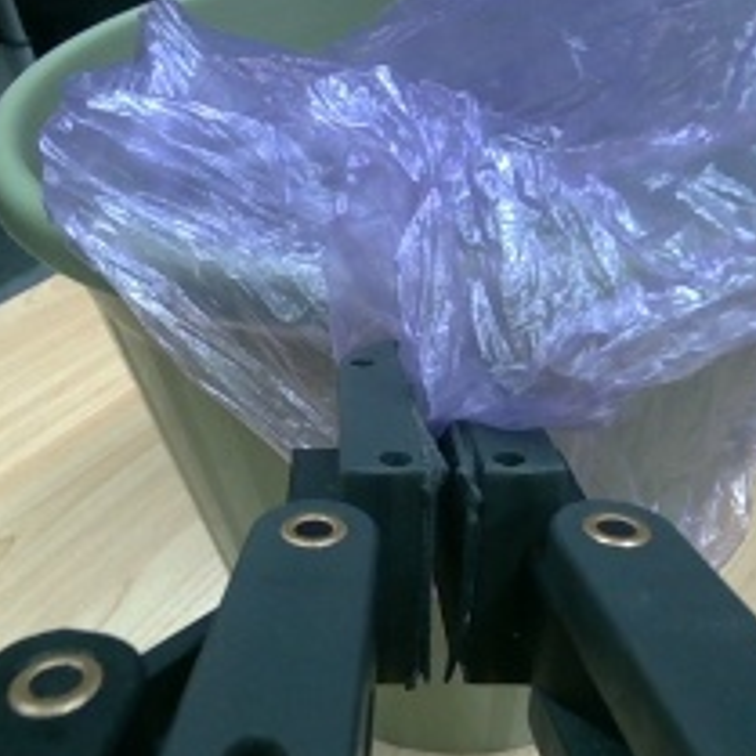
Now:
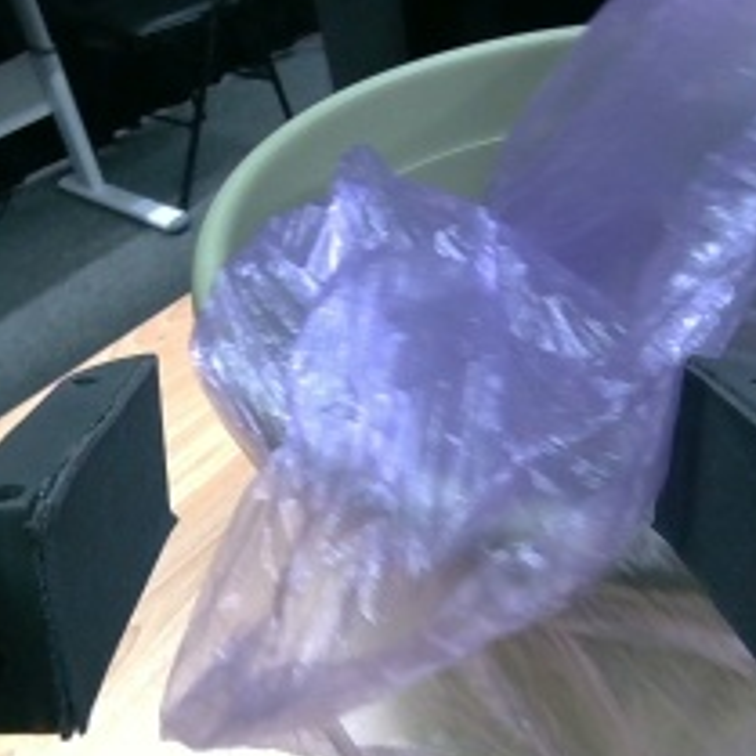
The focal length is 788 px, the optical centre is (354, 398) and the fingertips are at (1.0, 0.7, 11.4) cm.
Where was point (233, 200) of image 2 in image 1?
[34, 80]
